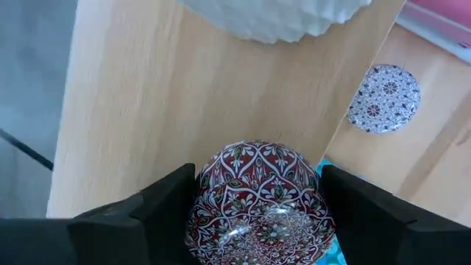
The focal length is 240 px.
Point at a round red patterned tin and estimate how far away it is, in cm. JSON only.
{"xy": [257, 202], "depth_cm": 8.0}
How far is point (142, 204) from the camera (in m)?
0.07
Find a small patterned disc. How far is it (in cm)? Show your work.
Location: (384, 99)
Edges: (370, 132), (403, 69)
Size in the image = sqrt((403 - 370)**2 + (132 - 69)**2) = 71 px
Real size ~ 6.4 cm
Distance from the camera = focal length * real size / size in the image = 240 * 6.4 / 71 = 21.6 cm
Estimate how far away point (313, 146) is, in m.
0.14
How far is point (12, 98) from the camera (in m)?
1.52
